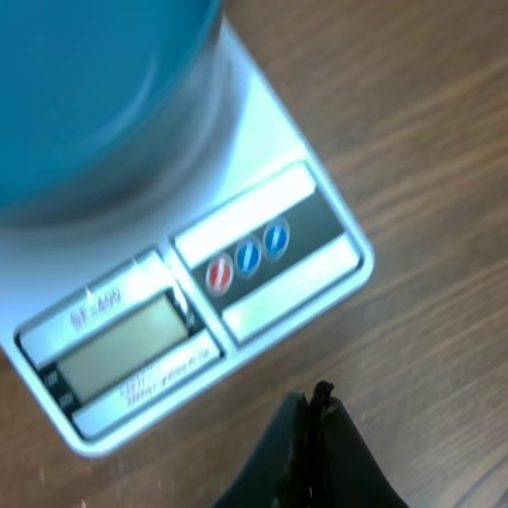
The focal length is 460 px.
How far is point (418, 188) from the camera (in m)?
0.228
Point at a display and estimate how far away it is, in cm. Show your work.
Position in the image: (126, 346)
Edge pixels: (68, 383), (177, 313)
Apparent size = sqrt((177 - 68)^2 + (383 - 313)^2) = 130 px
True size ≈ 5.2 cm
Distance = focal length * true size / apparent size = 460 * 5.2 / 130 = 18.4 cm
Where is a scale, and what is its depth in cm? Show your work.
Position in the image: (138, 297)
Edge pixels: (4, 349), (308, 144)
Apparent size = sqrt((308 - 4)^2 + (349 - 144)^2) = 367 px
True size ≈ 15.2 cm
Distance = focal length * true size / apparent size = 460 * 15.2 / 367 = 19.1 cm
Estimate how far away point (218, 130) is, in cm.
19.7
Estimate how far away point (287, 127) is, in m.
0.204
